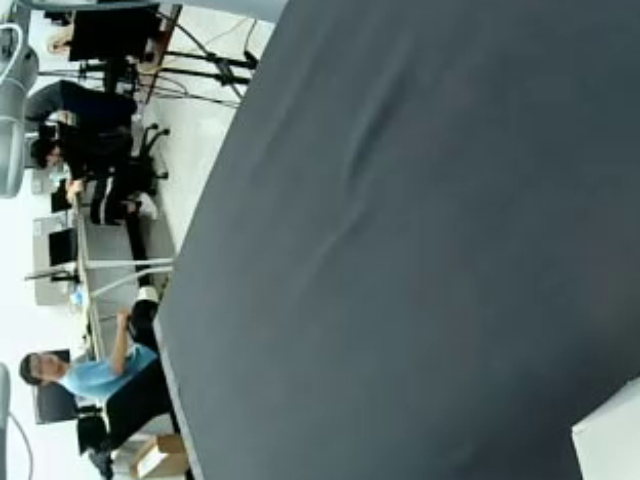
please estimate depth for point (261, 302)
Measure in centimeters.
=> approx. 71.4 cm
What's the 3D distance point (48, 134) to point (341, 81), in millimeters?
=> approx. 3263 mm
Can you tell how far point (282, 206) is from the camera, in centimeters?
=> approx. 66.2 cm
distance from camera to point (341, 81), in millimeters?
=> approx. 547 mm
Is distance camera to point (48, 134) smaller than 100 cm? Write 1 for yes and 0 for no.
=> 0
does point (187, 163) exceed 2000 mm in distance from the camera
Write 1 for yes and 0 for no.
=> 1
